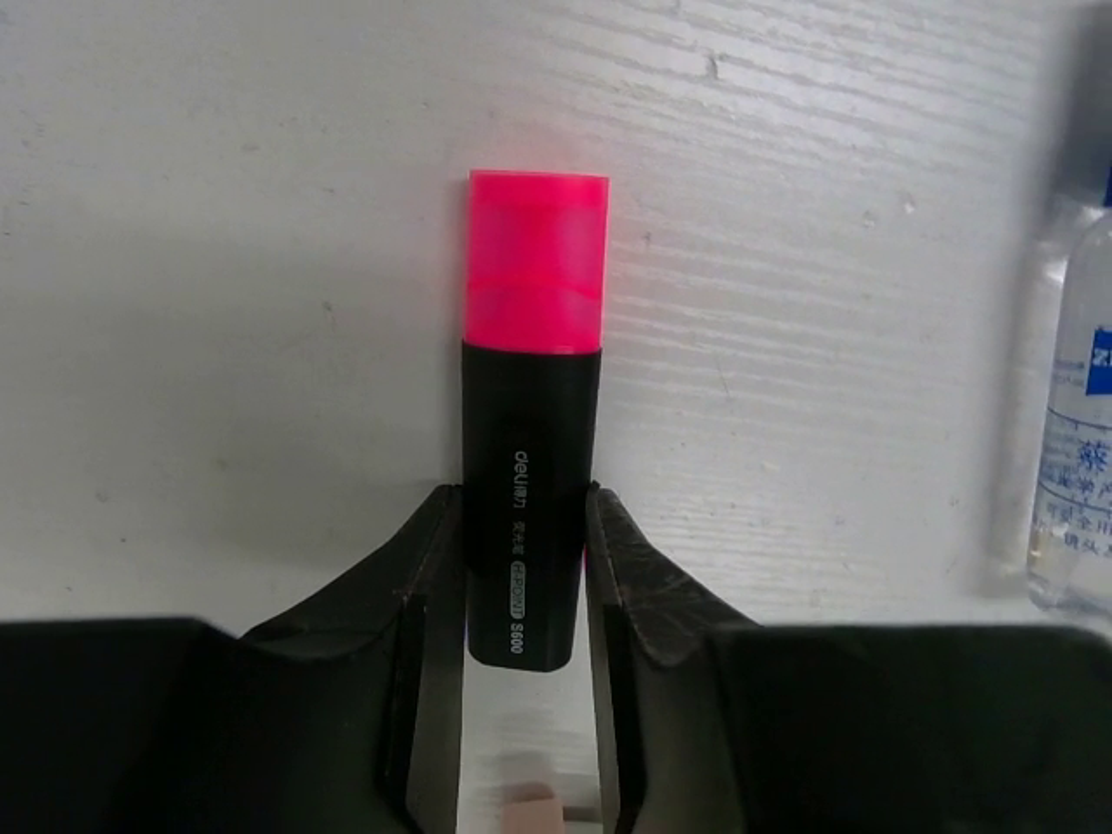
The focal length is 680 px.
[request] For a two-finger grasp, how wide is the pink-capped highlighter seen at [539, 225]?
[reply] 2.5 cm
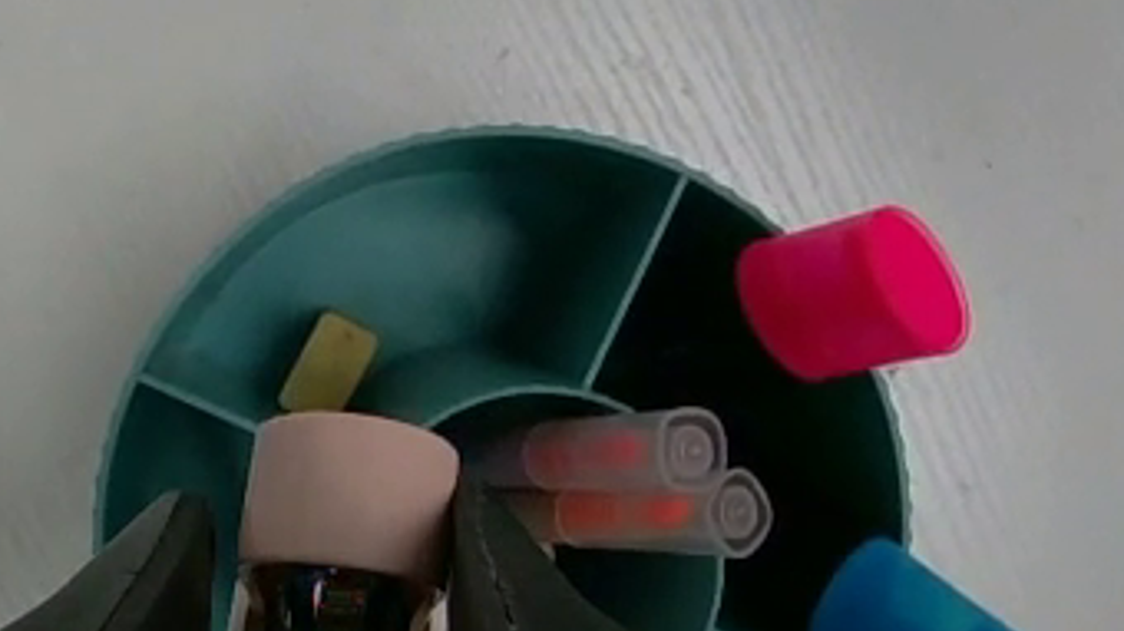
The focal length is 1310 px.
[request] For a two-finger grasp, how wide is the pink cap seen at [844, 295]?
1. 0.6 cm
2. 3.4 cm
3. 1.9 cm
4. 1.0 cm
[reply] 2
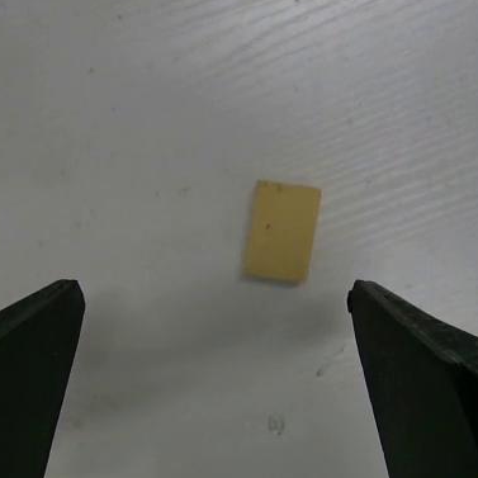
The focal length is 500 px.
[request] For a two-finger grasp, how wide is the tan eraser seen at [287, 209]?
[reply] 2.1 cm
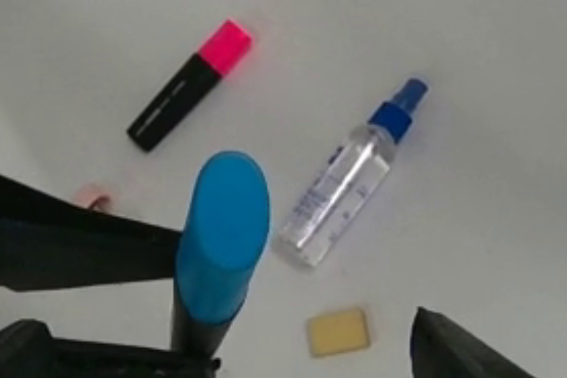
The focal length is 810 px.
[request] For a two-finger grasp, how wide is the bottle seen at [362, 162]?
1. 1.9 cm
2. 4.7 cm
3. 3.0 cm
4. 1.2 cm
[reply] 3
